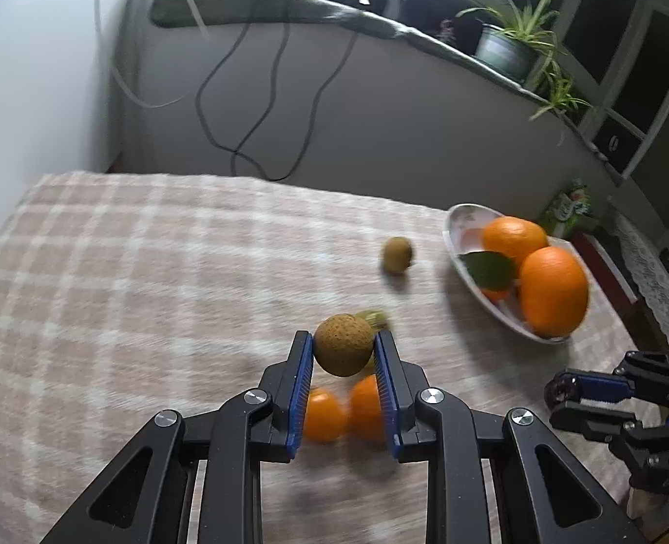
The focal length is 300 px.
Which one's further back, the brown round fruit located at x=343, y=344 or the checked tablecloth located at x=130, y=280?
The checked tablecloth.
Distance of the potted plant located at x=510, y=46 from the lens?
Roughly 17.3 inches.
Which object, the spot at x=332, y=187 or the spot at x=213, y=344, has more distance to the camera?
The spot at x=332, y=187.
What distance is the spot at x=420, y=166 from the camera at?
Roughly 24.4 inches.
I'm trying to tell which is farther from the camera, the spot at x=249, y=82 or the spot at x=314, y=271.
The spot at x=249, y=82.
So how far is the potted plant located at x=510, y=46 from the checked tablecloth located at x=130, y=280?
Roughly 30.9 inches.
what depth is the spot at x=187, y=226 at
Roughly 8.3 inches.
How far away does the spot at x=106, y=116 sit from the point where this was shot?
Roughly 13.4 inches.
